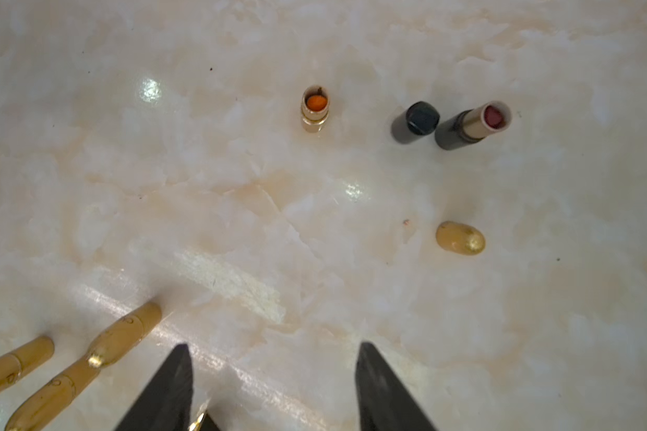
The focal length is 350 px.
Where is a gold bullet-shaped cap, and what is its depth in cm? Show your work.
Position in the image: (460, 237)
Endpoints: (436, 231), (485, 246)
Span in pixels = √((485 - 436)² + (246 - 231)²) = 51 px
Physical span ≈ 3.4 cm
Depth = focal length · physical span / span in pixels = 350 · 3.4 / 51 = 23.3 cm
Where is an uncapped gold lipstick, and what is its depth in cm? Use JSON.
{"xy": [315, 108], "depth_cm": 20.9}
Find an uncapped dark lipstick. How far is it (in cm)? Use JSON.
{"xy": [470, 124], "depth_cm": 20.6}
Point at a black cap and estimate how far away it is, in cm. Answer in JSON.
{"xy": [415, 121], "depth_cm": 21.7}
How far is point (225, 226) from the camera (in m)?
0.262
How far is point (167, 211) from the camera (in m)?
0.267
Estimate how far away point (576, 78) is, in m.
0.251
